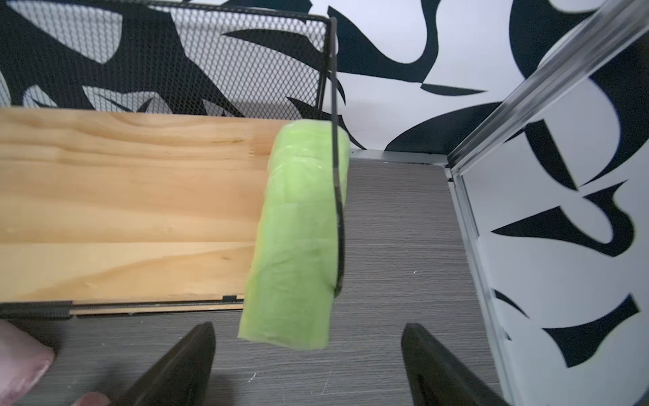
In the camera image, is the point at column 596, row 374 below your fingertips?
Yes.
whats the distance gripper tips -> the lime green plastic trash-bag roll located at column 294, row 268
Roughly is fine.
0.03 metres.
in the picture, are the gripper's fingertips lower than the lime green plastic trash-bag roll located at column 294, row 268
Yes.
